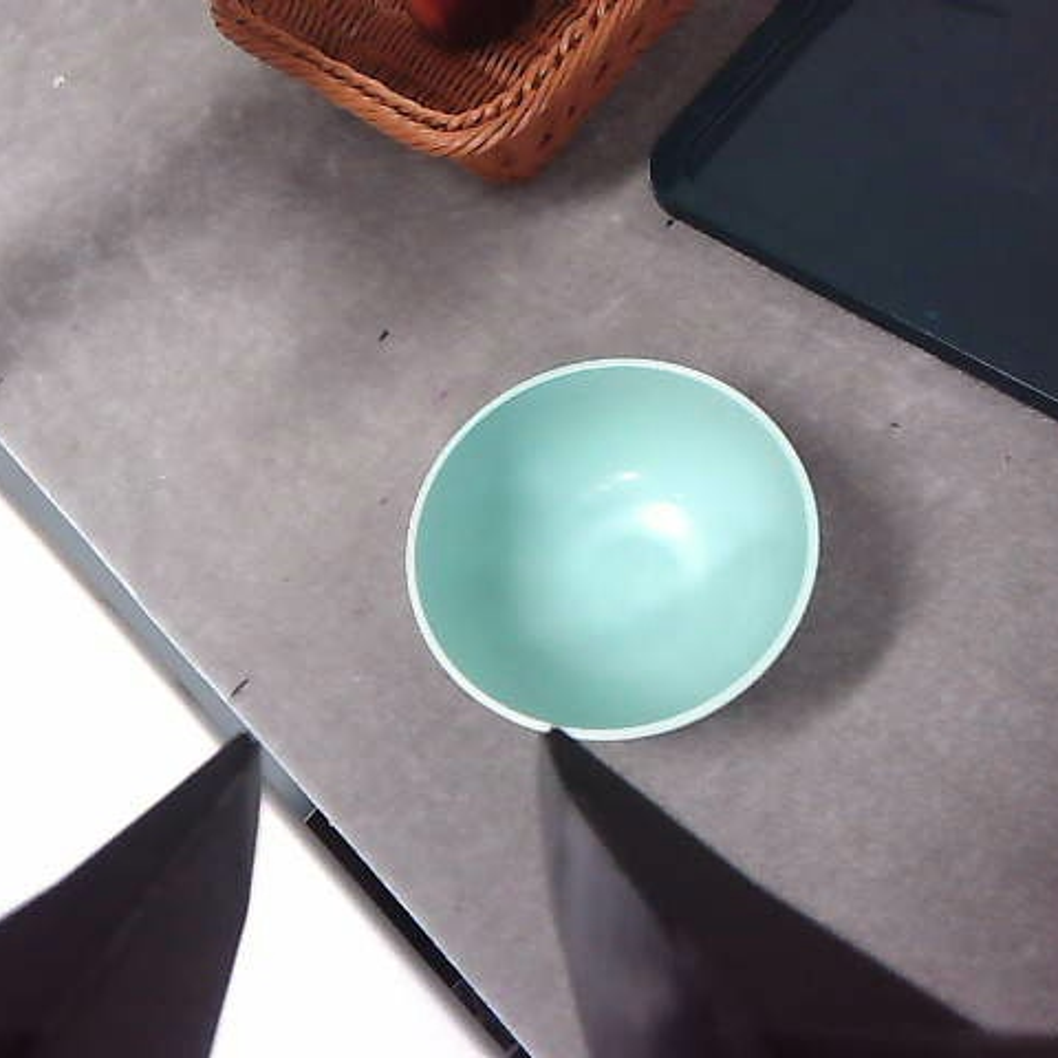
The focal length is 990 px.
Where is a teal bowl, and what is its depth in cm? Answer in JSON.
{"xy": [613, 534], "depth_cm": 34.9}
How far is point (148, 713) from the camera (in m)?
0.391
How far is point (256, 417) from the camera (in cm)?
42.8
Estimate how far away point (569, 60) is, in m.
0.358
